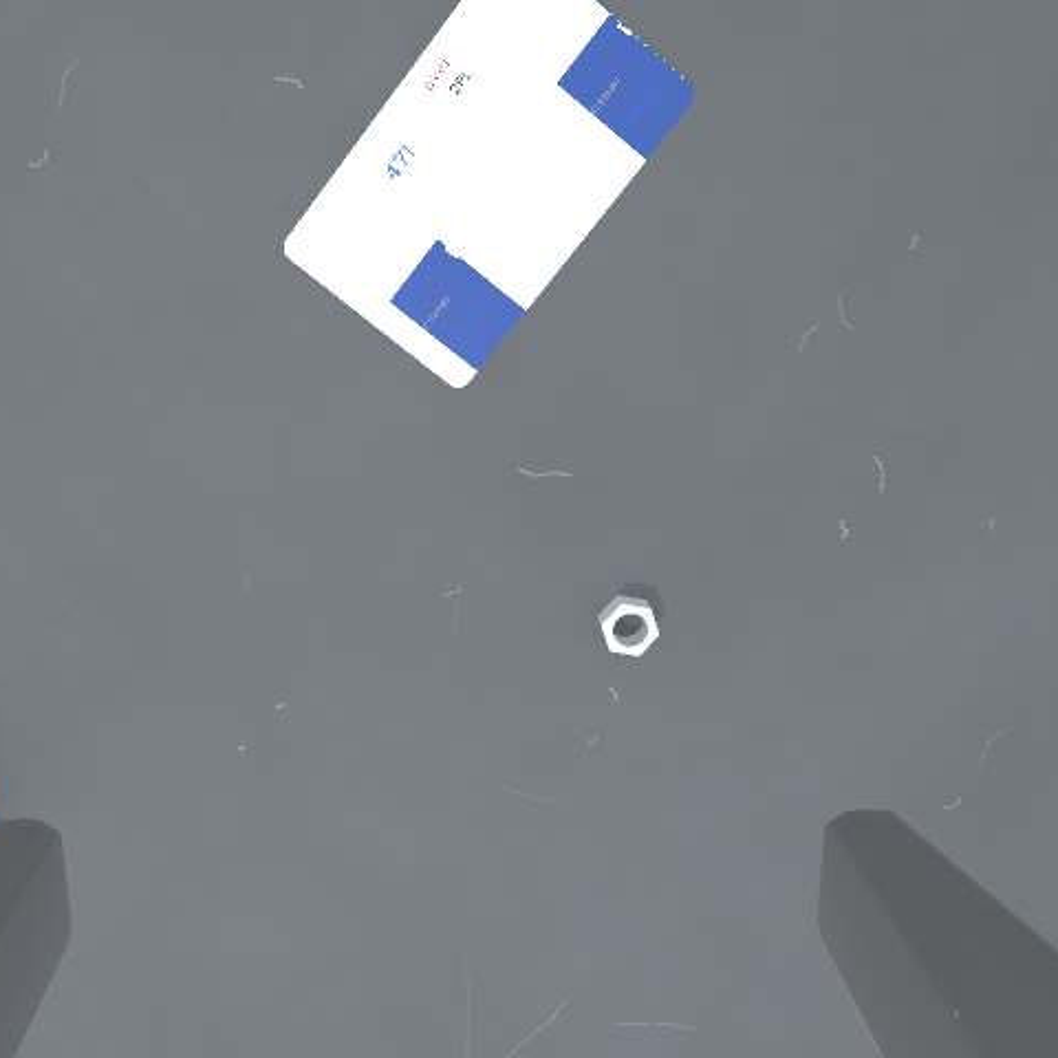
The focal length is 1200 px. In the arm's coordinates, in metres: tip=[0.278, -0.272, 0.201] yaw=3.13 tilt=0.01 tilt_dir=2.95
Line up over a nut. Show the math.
Nut: at (635, 640)
Going straight down, the gripper lands at: (426, 454)
Error right in the image ~ 0.053 m
Error up in the image ~ -0.047 m
Image right, in the arm's axes = (cos(yaw), sin(yaw)) = (cos(3.13), sin(3.13)) = (-1.000, 0.012)
Image up, in the arm's axes = (-sin(yaw), cos(yaw)) = (-0.012, -1.000)
Move = error right * image right + error up * image up = 0.053 * (-1.000, 0.012) + (-0.047) * (-0.012, -1.000) = (-0.052, 0.048) m
Target = tip + move = (0.278, -0.272) + (-0.052, 0.048) = (0.226, -0.224) m
Length of the move = sqrt((-0.052)**2 + 0.048**2) = 0.071 m
Lined up before the move (within 0.02 m)? 0.071 >= 0.02, so no
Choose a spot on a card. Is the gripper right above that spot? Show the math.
Card: at (488, 173)
Going straight down, the gripper lands at: (426, 454)
Error right in the image ~ 0.015 m
Error up in the image ~ 0.065 m
Image right, in the arm's axes = (cos(yaw), sin(yaw)) = (cos(3.13), sin(3.13)) = (-1.000, 0.012)
Image up, in the arm's axes = (-sin(yaw), cos(yaw)) = (-0.012, -1.000)
Move = error right * image right + error up * image up = 0.015 * (-1.000, 0.012) + 0.065 * (-0.012, -1.000) = (-0.016, -0.065) m
Target = tip + move = (0.278, -0.272) + (-0.016, -0.065) = (0.262, -0.337) m
Length of the move = sqrt((-0.016)**2 + (-0.065)**2) = 0.067 m
Lined up (within 0.02 m)? 0.067 >= 0.02, so no
